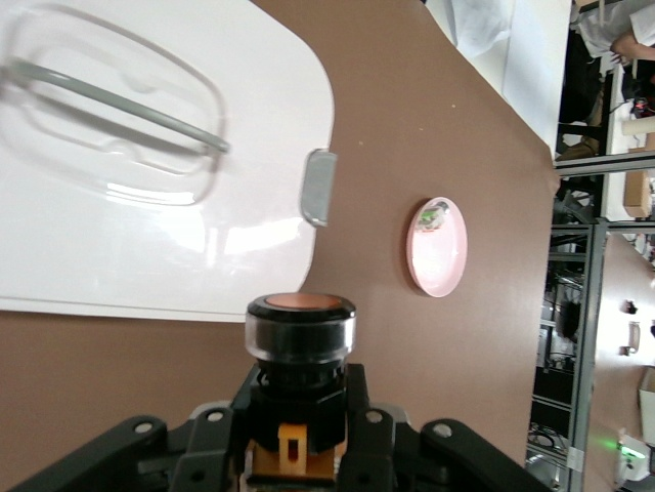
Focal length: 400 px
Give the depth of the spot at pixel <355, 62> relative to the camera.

The spot at pixel <355, 62> appears at a camera distance of 58.2 cm.

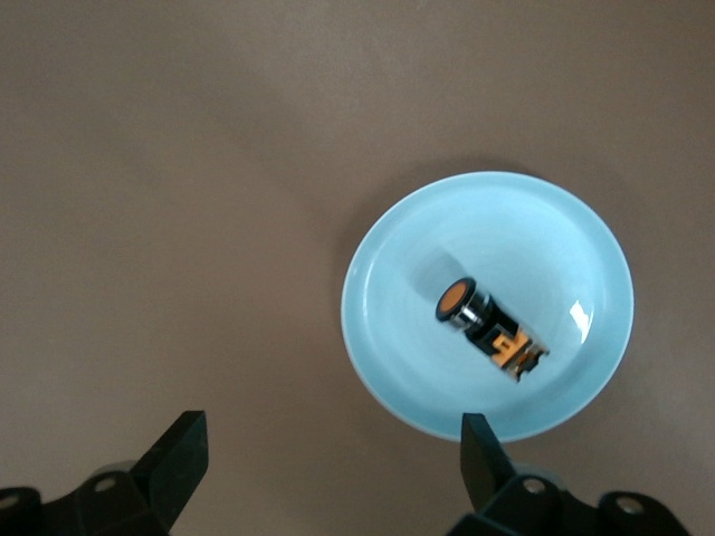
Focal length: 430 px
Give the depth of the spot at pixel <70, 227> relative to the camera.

The spot at pixel <70, 227> appears at a camera distance of 32.7 cm.

